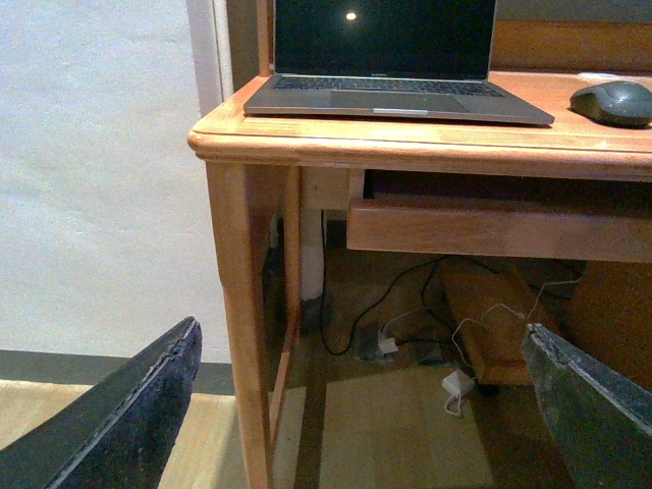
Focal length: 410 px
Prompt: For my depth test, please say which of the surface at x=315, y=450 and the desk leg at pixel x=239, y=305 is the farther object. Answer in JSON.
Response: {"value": "surface at x=315, y=450"}

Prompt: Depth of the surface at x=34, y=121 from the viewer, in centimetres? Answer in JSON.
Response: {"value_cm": 62.7}

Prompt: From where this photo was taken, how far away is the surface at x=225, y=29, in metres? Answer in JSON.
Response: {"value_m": 0.567}

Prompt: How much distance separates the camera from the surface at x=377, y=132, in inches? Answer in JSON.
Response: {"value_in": 13.9}

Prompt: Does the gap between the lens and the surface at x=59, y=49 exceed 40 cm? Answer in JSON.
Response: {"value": true}

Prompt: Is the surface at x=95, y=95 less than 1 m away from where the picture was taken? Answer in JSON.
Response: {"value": true}

